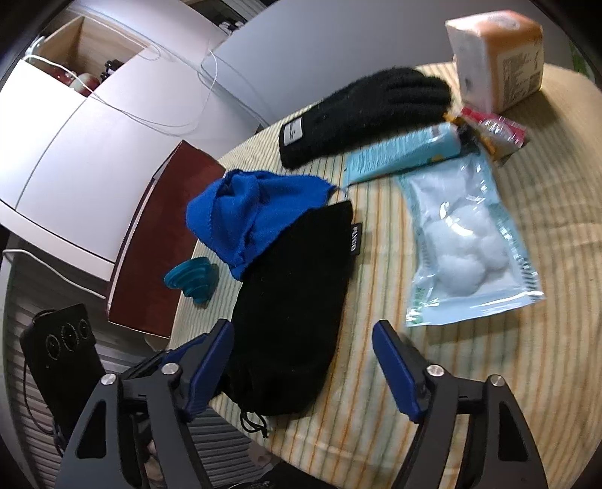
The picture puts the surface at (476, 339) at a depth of 3.5 inches.
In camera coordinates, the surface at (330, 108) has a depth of 7.9 inches.
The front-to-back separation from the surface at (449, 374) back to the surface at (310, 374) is 2.4 inches.
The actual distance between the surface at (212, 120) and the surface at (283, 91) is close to 9.1 inches.
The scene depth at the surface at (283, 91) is 22.4 inches.
